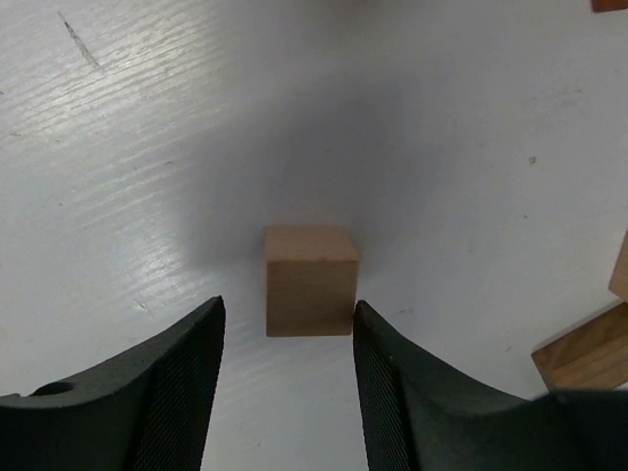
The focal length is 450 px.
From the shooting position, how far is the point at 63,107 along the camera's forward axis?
141mm

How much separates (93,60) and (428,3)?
0.350ft

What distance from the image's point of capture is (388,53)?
148 millimetres

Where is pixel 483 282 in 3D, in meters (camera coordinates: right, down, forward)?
(0.071, 0.020, 0.187)

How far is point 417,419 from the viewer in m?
0.064

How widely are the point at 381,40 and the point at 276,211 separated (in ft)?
0.221

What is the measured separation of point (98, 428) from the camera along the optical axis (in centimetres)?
6.0

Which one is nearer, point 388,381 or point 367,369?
point 388,381

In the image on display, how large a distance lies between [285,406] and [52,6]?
174 millimetres

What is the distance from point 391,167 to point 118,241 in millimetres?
103

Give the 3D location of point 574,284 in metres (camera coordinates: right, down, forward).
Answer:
(0.113, 0.021, 0.194)

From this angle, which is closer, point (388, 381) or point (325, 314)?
point (388, 381)

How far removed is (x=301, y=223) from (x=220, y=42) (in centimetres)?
6.6

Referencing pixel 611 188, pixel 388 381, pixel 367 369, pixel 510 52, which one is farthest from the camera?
pixel 611 188

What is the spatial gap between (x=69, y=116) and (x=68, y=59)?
0.68 inches

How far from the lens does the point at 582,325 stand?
0.203 m

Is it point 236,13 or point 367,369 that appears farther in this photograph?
point 236,13

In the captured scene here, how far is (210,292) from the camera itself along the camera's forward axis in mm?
173

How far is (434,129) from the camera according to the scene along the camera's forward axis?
0.524ft

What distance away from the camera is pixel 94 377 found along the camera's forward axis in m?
0.080

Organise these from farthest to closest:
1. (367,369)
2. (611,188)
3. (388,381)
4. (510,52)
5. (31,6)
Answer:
(611,188) > (510,52) > (31,6) > (367,369) > (388,381)

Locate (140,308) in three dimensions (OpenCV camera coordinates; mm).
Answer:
(-68, 29, 171)

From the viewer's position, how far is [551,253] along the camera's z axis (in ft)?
0.610
